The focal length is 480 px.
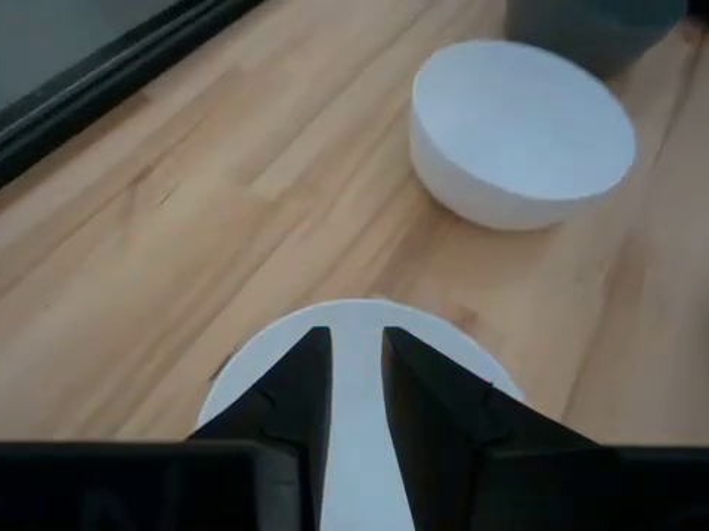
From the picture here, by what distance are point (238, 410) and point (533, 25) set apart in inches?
18.97

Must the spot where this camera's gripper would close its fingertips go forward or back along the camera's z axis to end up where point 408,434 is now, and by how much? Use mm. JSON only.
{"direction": "back", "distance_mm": 25}

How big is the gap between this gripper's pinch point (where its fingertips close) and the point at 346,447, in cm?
16.8

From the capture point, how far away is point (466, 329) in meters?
0.314

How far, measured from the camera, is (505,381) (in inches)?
9.46

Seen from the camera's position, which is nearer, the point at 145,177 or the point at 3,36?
the point at 145,177

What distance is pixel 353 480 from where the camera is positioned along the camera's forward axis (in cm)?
25.2

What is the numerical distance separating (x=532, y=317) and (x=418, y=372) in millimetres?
270

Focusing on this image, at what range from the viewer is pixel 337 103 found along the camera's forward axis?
40.4 cm

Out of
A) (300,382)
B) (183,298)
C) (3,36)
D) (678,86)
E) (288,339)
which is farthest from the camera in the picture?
(678,86)

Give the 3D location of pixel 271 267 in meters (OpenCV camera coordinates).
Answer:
(-0.055, 0.001, 0.312)

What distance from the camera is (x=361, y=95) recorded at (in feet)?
1.360

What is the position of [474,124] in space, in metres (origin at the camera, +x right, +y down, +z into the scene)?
(0.097, -0.115, 0.400)

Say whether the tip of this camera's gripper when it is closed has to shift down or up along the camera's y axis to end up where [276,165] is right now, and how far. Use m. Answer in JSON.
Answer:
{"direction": "up", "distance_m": 0.095}

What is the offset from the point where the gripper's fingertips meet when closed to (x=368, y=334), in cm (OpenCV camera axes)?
(0.6, 1.6, 14.0)

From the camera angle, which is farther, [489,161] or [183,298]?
[489,161]

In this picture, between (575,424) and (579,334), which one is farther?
(579,334)

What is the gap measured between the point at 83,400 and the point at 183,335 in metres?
0.064

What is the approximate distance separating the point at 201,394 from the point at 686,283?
348 millimetres

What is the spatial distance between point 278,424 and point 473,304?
0.908 feet

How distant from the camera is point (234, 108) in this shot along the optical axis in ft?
1.254

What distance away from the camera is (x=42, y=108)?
33.2cm

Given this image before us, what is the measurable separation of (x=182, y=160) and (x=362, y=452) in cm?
24.0

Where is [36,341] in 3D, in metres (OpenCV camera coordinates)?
(-0.185, 0.044, 0.261)

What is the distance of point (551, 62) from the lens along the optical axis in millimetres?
379

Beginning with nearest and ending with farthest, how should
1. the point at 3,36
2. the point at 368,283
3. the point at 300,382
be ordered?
the point at 300,382, the point at 368,283, the point at 3,36

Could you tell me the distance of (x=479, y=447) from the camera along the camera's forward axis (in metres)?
0.059
